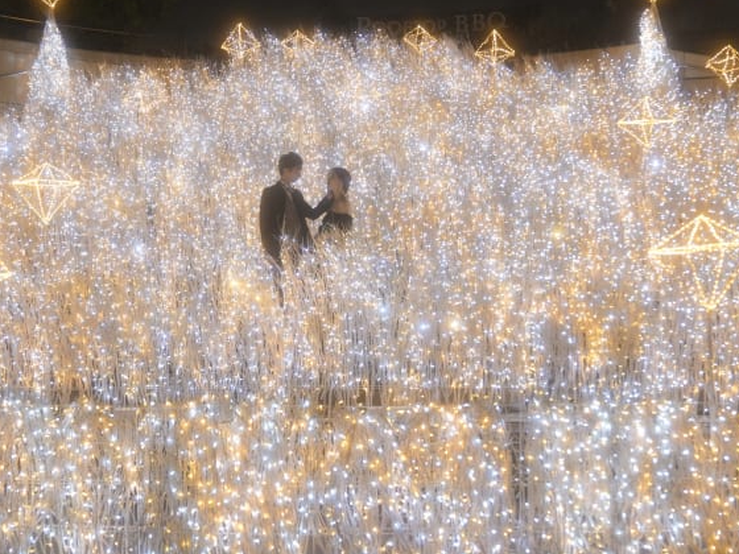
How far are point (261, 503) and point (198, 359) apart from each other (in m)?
0.97

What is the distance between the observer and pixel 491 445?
5.14 meters

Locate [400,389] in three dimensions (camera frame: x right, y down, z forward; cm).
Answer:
(15, 57, 551)

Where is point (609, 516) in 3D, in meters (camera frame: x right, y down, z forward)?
(1.11, 1.11, 5.13)

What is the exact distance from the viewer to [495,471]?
5120 mm

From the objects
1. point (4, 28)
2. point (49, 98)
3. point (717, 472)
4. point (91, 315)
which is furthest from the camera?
point (4, 28)

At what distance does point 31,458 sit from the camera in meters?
5.25

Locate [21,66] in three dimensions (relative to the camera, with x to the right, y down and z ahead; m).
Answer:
(-5.07, -3.07, 15.76)

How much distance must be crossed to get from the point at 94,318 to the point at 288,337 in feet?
3.88

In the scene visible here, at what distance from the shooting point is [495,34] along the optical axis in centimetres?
1363

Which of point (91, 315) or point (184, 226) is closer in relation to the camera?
point (91, 315)

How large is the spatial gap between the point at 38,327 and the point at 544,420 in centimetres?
278

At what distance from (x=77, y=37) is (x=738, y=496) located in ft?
45.3

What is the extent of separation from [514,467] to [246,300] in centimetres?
202

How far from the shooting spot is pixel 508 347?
6.00 meters

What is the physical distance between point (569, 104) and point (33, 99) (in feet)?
21.4

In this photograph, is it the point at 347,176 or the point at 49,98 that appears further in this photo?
the point at 49,98

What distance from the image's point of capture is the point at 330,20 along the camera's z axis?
1787cm

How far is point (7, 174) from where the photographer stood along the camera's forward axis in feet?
35.0

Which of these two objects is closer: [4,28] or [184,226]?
[184,226]

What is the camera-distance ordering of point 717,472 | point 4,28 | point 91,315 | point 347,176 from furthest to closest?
point 4,28, point 347,176, point 91,315, point 717,472

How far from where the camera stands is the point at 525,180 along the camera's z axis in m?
10.4

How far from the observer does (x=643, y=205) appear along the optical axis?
8960mm
